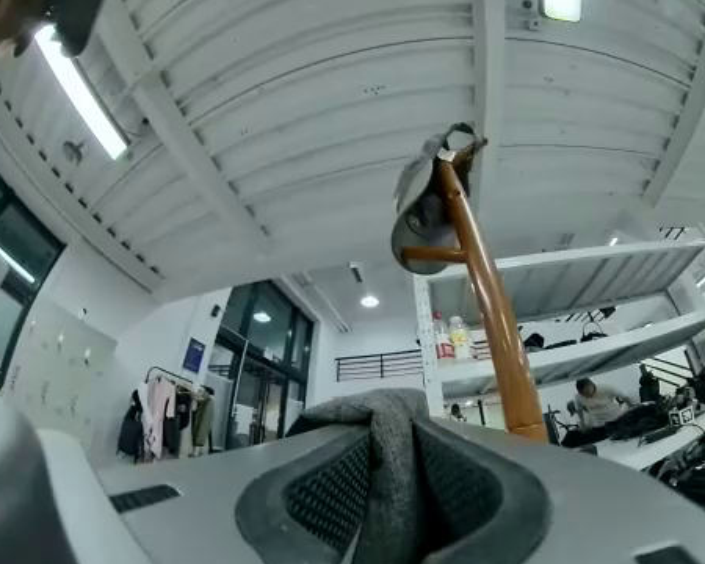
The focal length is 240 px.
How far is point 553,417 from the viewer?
3.722 meters

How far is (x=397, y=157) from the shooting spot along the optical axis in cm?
157.4

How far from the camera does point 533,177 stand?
1.494m

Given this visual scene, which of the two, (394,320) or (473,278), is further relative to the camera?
(394,320)

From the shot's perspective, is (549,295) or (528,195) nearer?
(549,295)

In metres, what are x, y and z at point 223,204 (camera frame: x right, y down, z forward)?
(-1.018, -0.604, 1.756)

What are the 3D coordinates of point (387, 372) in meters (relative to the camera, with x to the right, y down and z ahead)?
(0.907, 2.437, 6.057)

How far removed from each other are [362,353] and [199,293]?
15.760 feet

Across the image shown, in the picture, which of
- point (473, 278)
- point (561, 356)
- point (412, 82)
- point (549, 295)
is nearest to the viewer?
point (473, 278)

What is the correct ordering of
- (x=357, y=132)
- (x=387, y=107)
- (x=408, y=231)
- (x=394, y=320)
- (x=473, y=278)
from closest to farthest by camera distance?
(x=473, y=278), (x=408, y=231), (x=387, y=107), (x=357, y=132), (x=394, y=320)

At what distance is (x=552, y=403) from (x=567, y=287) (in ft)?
18.253

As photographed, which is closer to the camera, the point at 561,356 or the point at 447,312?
the point at 561,356

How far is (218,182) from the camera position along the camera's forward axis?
170.6 cm

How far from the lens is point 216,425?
132.80 inches

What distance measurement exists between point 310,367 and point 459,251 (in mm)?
6219

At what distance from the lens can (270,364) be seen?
4984 millimetres

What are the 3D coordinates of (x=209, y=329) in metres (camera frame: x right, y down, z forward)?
(-2.279, 0.716, 3.512)

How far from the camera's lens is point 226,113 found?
1367 mm

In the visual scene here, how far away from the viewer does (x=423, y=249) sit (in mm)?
285

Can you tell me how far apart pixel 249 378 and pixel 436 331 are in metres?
4.663

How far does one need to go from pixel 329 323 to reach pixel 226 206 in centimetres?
543.4

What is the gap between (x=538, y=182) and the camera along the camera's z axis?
151.7cm

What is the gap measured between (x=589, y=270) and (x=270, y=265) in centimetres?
235.0
